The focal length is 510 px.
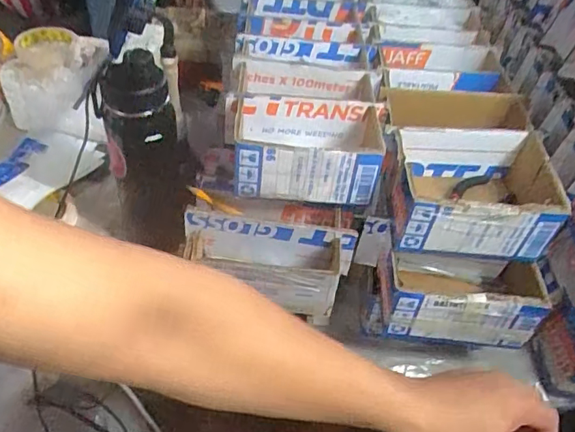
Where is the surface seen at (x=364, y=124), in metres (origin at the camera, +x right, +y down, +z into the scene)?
(0.090, -0.107, 0.593)

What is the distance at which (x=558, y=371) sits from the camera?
0.575 meters

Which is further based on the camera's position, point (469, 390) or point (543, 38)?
point (543, 38)

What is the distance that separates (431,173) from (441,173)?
1.2cm

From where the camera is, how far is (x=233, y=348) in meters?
0.331

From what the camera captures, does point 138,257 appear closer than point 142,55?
Yes

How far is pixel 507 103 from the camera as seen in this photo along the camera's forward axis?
0.603 m

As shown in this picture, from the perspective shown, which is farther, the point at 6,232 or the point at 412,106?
the point at 412,106

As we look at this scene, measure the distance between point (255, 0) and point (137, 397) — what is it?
1.996 feet

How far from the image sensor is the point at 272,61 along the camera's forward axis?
634 millimetres

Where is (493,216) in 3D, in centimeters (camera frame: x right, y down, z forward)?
(19.4, 0.0, 47.7)

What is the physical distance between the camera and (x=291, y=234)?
21.47 inches

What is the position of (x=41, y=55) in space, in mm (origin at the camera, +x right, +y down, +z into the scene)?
(-401, -262, 828)

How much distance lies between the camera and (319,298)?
0.520 m

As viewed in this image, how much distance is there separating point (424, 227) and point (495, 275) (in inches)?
6.35

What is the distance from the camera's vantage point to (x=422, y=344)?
630 millimetres

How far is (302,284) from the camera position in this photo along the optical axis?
507 millimetres

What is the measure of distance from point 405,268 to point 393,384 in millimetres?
236

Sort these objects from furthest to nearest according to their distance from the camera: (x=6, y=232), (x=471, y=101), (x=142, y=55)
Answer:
(x=471, y=101) > (x=142, y=55) > (x=6, y=232)

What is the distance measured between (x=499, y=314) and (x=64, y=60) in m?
0.754

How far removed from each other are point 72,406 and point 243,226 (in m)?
0.409

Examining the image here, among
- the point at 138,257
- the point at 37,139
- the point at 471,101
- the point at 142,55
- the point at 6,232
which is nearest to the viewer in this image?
the point at 6,232

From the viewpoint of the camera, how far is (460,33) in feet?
2.380
